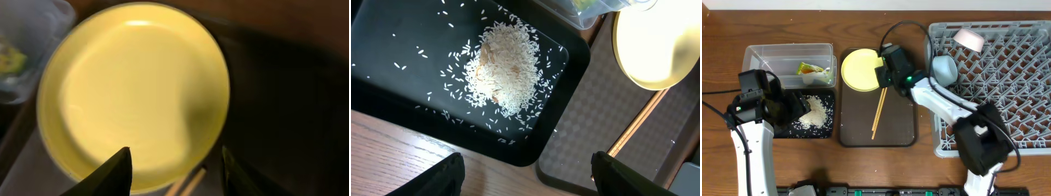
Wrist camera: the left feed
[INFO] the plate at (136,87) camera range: 184 mm
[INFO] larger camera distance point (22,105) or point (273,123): Point (22,105)
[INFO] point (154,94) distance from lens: 179 mm
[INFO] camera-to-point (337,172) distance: 146 mm
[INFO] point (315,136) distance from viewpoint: 154 mm
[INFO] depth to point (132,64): 190 mm
